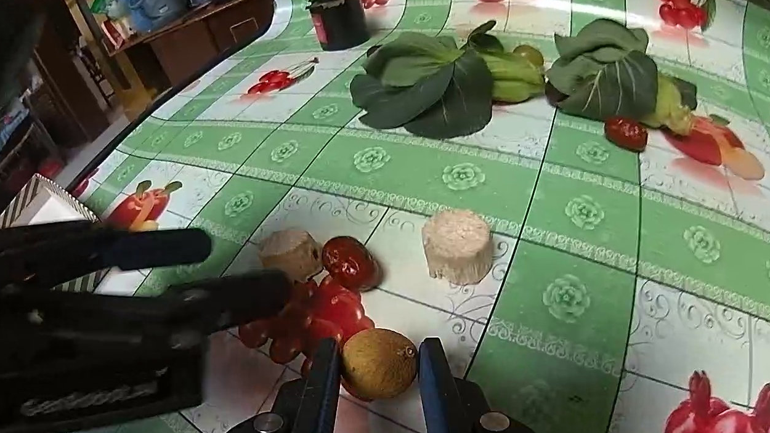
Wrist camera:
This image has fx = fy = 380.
[request] I need the green fruit at (528, 51) at the brown round fruit at (377, 356). Do I move it left or right in the picture?
[reply] left
[request] With fingers that open to 10 millimeters, is the beige chunk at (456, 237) narrow enough for the gripper to close around it? Reply YES or NO.
[reply] NO
[request] For reaching the beige chunk, does the green fruit at (528, 51) go up or down in the picture?
[reply] down
[request] If the brown round fruit at (377, 356) were slid to the beige chunk, which way would it move in the image, down or up?
[reply] up
[request] Taking the green fruit at (528, 51) as the reference, is the beige chunk farther or closer from the camera's point of view?
[reply] closer
[request] To get to the green fruit at (528, 51), which way along the depth axis does the brown round fruit at (377, 356) move, closer to the camera or farther from it?
[reply] farther
